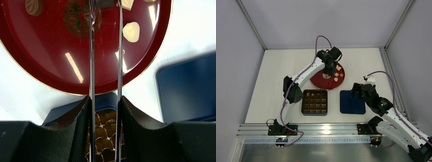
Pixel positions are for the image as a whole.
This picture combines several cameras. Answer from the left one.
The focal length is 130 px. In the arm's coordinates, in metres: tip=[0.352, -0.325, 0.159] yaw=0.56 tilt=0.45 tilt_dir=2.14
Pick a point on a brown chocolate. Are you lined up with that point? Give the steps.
Brown chocolate: pixel (33, 6)
Spot straight below the gripper: (106, 63)
Gap right in the picture ≈ -0.120 m
Gap up in the picture ≈ 0.102 m
Picture right, in the arm's axes = (cos(yaw), sin(yaw)) = (cos(0.56), sin(0.56)) = (0.847, 0.531)
Picture up, in the arm's axes = (-sin(yaw), cos(yaw)) = (-0.531, 0.847)
Move = gap right × picture right + gap up × picture up = -0.120 × (0.847, 0.531) + 0.102 × (-0.531, 0.847) = (-0.156, 0.023) m
New position = tip + move = (0.352, -0.325) + (-0.156, 0.023) = (0.196, -0.302) m
Length of the move = √((-0.156)² + 0.023²) = 0.158 m
Lined up (within 0.02 m)? 0.158 ≥ 0.02, so no
